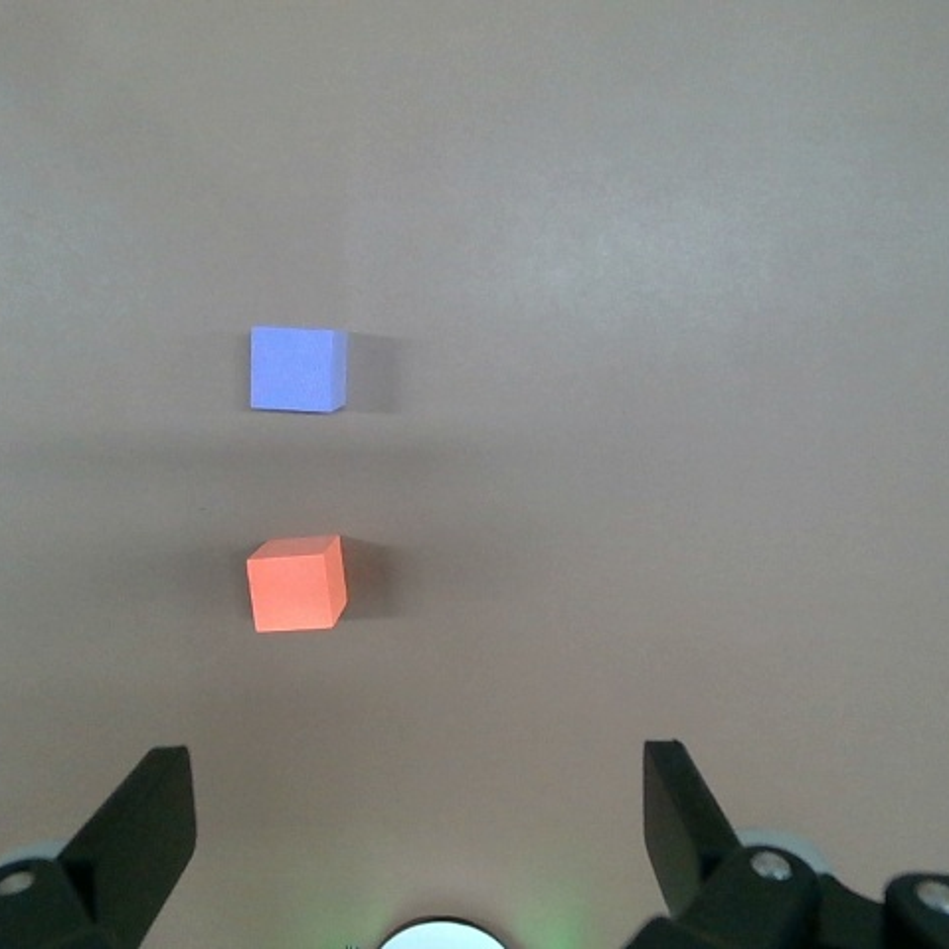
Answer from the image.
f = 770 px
If a perception system reported the purple block located at x=297, y=368's side relative to the gripper in the camera view with left and right swapped by a bug, which side would it report, left or right?
A) left B) right
Answer: B
If the arm reached for the image centre instead of the orange block located at x=297, y=582, which way would it need to shift to reach the orange block located at x=297, y=582, right or left?
A) left B) right
Answer: A
To get the orange block located at x=297, y=582 out of the picture by the shortest sideways route, do I slide it left or right?
A) left B) right
Answer: A
